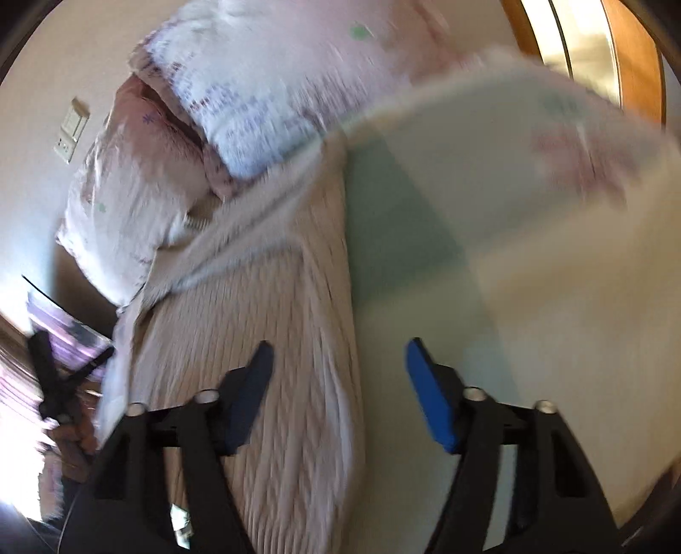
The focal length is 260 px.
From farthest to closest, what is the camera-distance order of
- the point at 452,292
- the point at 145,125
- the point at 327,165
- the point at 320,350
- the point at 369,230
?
the point at 145,125 → the point at 327,165 → the point at 369,230 → the point at 320,350 → the point at 452,292

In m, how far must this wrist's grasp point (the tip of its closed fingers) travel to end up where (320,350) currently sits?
0.034

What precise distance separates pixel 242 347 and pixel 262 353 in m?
0.112

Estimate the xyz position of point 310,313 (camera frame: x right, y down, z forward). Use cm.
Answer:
(-2.1, 2.3, 18.1)

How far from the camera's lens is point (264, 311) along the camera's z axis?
21.1 centimetres

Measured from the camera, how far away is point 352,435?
0.117 meters

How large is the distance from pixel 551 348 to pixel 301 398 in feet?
0.463

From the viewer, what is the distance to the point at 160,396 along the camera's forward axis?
0.238m

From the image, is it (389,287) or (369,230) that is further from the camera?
(369,230)

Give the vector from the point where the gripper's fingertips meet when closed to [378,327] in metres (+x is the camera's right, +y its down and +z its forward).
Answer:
(0.021, -0.009, 0.021)

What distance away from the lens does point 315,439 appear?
0.128m

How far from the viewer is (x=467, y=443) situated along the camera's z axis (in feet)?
0.179

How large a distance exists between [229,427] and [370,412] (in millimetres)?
82

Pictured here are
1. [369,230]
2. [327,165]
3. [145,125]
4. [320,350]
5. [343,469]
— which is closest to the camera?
[343,469]

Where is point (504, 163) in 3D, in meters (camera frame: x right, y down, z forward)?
(0.128, -0.091, 0.160)

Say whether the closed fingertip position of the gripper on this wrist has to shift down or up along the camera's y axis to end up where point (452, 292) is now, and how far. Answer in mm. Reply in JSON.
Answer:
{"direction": "up", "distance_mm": 30}

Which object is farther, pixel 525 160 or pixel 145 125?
pixel 145 125

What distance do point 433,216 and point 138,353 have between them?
475 millimetres

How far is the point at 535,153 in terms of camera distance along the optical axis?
14.6cm

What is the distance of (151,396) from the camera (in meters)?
0.249

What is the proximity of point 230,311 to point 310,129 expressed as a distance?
288mm

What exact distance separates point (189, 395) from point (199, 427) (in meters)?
0.199

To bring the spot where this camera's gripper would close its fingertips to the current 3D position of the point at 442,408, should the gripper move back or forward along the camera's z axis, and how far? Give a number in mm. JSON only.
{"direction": "back", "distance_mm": 58}

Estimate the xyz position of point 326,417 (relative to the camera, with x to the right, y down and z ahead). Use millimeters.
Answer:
(-8, 77, 132)

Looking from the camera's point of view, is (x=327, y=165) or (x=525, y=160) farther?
(x=327, y=165)

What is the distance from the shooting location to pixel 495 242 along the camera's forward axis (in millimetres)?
136

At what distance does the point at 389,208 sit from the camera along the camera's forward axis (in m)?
0.200
